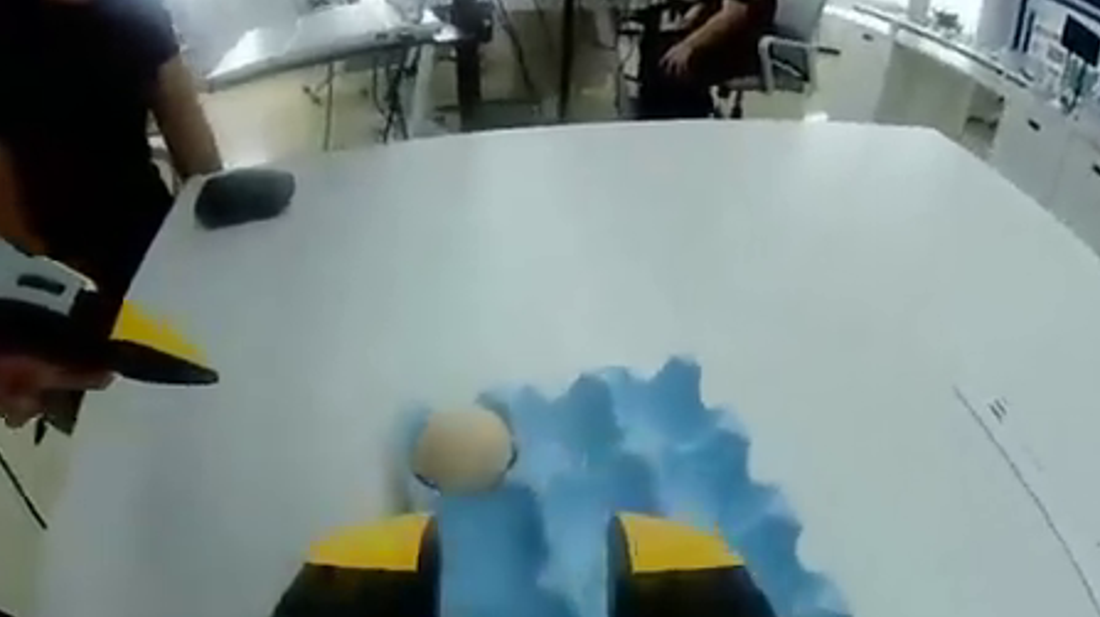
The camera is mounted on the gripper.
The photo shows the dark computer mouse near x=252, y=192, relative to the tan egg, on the left.
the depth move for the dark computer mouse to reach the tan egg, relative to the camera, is closer
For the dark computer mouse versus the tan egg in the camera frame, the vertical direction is up.
